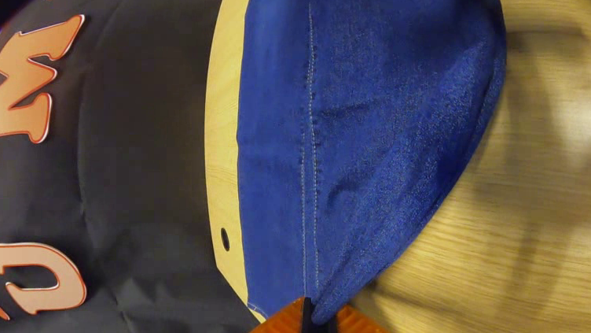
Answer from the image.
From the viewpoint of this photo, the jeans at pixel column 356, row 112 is 0.17 m away.
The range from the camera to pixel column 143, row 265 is 0.57 m.
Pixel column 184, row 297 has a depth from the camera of 0.61 m.
